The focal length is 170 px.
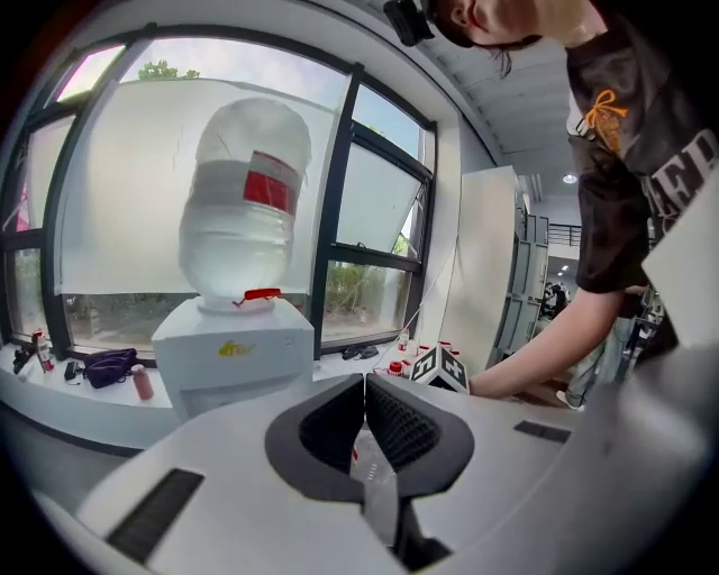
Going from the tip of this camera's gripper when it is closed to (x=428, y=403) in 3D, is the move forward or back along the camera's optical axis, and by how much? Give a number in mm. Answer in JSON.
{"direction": "back", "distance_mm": 46}

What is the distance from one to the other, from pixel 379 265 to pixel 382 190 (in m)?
0.55

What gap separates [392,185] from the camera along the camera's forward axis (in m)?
1.16

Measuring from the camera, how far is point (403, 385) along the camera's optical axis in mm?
94

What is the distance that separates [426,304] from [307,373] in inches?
50.47

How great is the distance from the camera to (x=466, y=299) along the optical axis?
1.15 m

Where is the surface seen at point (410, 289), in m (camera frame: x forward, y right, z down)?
(1.545, 0.440, -0.003)

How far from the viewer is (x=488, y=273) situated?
1.02 m

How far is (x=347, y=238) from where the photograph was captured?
1038 mm

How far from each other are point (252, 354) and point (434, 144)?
200.1 centimetres

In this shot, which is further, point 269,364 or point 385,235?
point 385,235

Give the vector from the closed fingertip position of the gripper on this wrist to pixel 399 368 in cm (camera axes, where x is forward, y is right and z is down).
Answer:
(71.5, 17.9, 36.0)

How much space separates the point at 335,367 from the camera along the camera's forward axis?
37.59 inches

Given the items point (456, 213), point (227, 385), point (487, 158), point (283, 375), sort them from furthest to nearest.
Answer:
point (487, 158)
point (456, 213)
point (283, 375)
point (227, 385)

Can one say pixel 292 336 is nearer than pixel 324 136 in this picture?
Yes

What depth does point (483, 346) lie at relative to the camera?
1.03 m

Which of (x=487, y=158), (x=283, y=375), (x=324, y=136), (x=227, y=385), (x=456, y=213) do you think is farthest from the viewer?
(x=487, y=158)

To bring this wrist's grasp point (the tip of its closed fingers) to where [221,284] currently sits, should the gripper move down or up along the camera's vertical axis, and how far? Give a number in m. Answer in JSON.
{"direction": "up", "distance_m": 0.063}

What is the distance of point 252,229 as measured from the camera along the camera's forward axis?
272 mm

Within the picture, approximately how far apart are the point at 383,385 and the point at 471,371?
1387 millimetres

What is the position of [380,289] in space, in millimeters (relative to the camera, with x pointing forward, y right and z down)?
(1361, 137, -3)

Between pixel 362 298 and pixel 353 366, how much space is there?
0.50 meters

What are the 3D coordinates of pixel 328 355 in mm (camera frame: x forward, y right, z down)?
(1080, -231, 441)

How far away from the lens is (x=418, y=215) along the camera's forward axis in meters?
1.41

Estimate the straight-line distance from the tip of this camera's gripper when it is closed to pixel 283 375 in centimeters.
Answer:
29.4

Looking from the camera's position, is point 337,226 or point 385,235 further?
point 385,235

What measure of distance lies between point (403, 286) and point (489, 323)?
0.77 m
